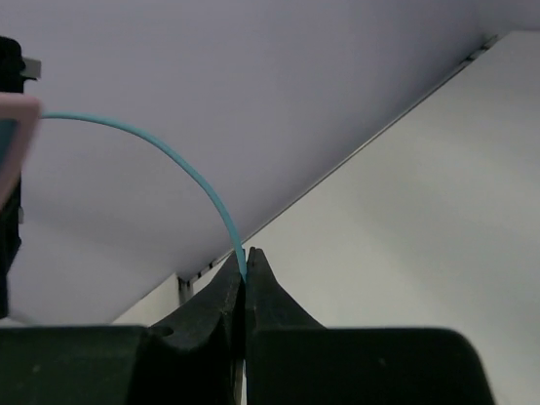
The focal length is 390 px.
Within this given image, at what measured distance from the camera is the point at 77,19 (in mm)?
552

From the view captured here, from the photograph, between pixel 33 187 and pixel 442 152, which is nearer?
pixel 442 152

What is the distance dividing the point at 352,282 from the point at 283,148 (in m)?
0.313

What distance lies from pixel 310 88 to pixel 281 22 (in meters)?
0.116

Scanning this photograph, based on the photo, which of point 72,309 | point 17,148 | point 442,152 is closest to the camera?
point 17,148

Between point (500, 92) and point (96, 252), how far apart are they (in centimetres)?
71.9

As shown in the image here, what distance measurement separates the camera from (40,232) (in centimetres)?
68.0

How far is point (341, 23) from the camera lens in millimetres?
633

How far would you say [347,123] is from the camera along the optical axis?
709mm

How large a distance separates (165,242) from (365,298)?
0.429 metres

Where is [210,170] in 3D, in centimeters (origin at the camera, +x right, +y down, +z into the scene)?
(-10.8, -5.8, 69.5)

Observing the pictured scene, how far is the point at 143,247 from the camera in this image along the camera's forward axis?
736 millimetres

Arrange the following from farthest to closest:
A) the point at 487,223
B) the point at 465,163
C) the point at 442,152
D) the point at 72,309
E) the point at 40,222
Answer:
the point at 72,309
the point at 40,222
the point at 442,152
the point at 465,163
the point at 487,223

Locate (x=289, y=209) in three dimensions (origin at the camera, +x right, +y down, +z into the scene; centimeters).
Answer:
(3.5, 1.2, 67.5)

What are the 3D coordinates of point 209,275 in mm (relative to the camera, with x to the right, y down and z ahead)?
(-111, 133, 697)

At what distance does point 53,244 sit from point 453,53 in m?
0.804

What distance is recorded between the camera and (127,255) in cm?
73.6

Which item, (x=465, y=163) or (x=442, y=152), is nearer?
(x=465, y=163)

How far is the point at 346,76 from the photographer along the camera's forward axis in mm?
672

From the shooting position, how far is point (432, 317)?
380 mm

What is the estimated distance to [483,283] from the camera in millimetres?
372

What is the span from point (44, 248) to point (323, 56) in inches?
23.79

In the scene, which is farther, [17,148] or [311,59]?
[311,59]
